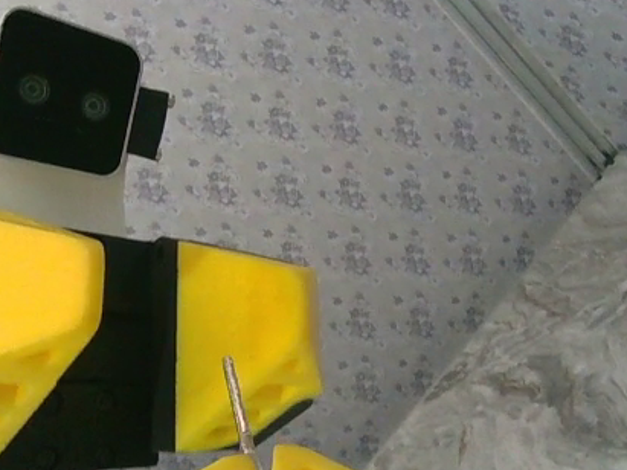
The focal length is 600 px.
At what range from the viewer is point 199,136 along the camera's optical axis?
0.746 m

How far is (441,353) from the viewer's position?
843 mm

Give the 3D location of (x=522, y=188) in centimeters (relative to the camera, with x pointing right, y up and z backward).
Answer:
(29.6, 6.6, -88.5)

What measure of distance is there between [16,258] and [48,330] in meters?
0.014

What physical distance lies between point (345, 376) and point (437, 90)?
410 mm

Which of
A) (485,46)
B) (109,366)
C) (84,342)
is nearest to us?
(84,342)

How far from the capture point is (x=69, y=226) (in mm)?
178

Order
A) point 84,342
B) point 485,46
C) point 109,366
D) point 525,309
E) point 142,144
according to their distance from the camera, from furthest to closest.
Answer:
point 485,46 → point 525,309 → point 142,144 → point 109,366 → point 84,342

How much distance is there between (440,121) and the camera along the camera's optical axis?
846mm

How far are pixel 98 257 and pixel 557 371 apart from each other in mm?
601

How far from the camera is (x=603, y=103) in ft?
2.753

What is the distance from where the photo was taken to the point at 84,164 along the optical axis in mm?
180

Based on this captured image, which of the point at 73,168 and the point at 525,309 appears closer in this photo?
the point at 73,168

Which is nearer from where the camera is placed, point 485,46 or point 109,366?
point 109,366

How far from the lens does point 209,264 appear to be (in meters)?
0.153

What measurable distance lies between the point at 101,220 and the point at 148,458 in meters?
0.074

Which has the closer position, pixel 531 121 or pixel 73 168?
pixel 73 168

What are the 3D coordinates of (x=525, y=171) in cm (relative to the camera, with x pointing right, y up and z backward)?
(30.1, 9.0, -88.6)

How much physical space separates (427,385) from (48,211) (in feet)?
2.421

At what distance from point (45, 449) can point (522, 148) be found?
2.763 ft

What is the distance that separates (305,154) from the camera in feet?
2.583

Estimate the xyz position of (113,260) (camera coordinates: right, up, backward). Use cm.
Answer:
(-6.1, -0.8, -17.5)

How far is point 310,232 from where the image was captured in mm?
788
